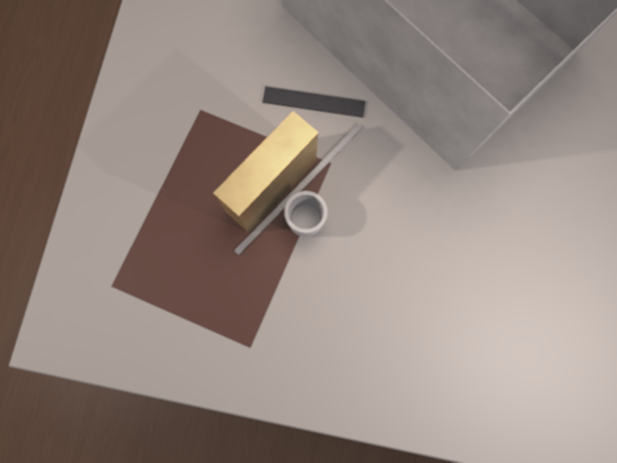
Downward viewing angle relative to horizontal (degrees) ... 79 deg
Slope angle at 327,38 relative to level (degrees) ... 90 deg
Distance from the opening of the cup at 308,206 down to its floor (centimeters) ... 4 centimeters
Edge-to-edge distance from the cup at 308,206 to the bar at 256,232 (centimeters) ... 1 centimeter
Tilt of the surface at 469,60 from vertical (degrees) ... 90 deg
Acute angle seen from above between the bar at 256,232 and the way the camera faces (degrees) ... 41 deg
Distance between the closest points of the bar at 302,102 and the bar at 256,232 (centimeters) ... 1 centimeter
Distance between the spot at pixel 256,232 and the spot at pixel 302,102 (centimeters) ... 20 centimeters
